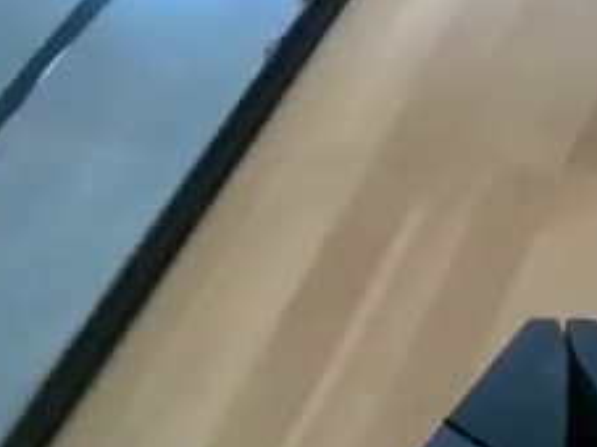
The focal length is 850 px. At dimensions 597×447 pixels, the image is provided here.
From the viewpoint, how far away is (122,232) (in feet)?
5.940

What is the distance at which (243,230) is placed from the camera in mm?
663

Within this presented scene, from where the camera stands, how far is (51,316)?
1.750 m

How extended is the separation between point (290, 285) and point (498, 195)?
16.3cm

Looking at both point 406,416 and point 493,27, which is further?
point 493,27

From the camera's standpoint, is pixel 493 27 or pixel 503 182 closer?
pixel 503 182

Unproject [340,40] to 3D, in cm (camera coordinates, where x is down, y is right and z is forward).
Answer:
(-15.5, 3.8, 73.2)

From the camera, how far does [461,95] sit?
65.9 centimetres

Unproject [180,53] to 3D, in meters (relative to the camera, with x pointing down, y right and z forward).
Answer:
(-0.390, -0.259, 2.053)

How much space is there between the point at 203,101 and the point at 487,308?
1457 mm

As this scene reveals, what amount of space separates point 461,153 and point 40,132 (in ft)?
5.101

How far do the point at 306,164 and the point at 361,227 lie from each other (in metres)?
0.081

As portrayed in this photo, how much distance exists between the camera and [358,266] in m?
0.614

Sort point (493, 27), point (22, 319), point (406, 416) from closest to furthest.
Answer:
1. point (406, 416)
2. point (493, 27)
3. point (22, 319)

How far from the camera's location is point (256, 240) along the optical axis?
0.655 m

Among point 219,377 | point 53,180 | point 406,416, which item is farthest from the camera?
point 53,180

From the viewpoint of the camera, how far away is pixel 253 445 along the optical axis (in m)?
0.561

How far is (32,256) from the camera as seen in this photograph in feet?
6.044

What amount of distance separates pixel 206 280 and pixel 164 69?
1.464 meters

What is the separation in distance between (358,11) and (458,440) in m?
0.700

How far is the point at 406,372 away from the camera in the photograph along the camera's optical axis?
0.558m

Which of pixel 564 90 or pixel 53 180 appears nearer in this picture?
pixel 564 90

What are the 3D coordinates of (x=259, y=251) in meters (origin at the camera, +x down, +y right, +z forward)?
(0.020, -0.026, 0.648)
